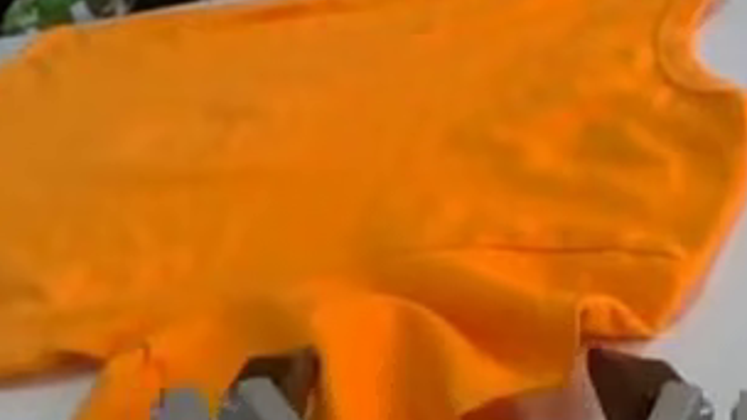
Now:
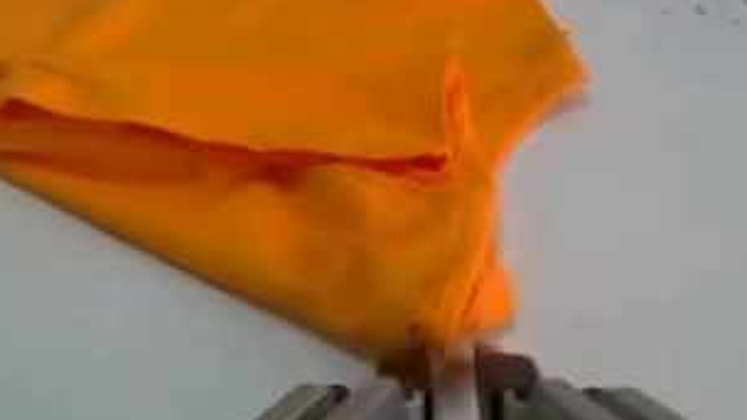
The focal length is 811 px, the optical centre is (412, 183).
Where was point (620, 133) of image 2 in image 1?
out of view
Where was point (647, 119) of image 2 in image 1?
out of view
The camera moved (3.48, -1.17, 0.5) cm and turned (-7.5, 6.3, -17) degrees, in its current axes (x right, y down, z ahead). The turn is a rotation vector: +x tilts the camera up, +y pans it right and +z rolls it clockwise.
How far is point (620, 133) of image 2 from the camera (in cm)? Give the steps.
Match in image 1: out of view, so can't triangulate
Depth by eye ≈ 35.2 cm
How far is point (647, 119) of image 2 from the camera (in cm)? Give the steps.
Match in image 1: out of view, so can't triangulate
Depth by eye ≈ 36.3 cm
